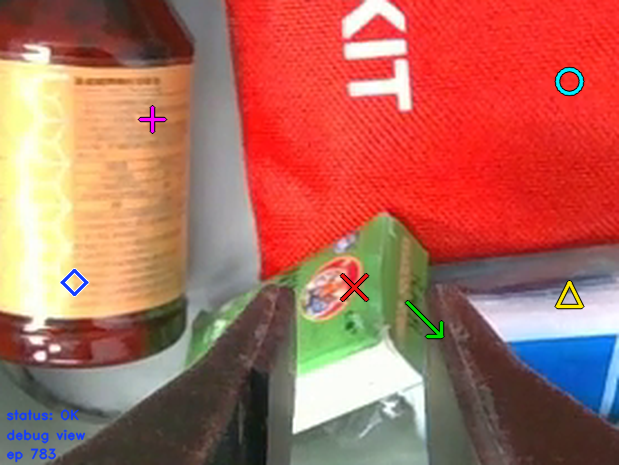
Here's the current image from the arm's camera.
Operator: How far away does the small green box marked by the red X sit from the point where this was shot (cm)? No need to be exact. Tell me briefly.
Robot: Close to 19 centimetres.
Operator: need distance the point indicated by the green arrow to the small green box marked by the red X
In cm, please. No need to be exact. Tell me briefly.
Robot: Around 7 centimetres, point to point.
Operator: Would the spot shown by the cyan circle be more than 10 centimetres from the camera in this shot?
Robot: yes
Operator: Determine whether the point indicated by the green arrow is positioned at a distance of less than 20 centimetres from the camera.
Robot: yes
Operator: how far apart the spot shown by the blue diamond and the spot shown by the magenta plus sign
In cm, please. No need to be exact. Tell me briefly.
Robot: About 3 centimetres apart.
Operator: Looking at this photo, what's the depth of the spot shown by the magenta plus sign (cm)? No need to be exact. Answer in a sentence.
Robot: It's about 19 centimetres away.
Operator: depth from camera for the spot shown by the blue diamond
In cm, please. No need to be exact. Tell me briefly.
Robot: 19 centimetres or so.
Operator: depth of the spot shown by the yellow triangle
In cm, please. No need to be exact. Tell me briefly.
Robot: About 20 centimetres from the camera.
